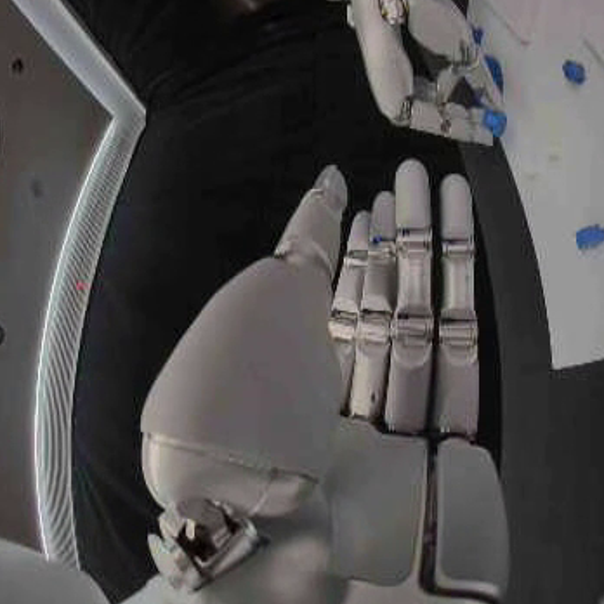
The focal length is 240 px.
The surface at (344, 96) and the surface at (183, 42) sit about 140.6 cm from each other.
From the viewpoint of this photo, the surface at (236, 51) is 129.3 cm away.
Between the surface at (186, 292) and the surface at (120, 169), the nearer to the camera turns out to be the surface at (186, 292).
Between the surface at (183, 42) and the surface at (344, 96), the one more in the foreground is the surface at (344, 96).
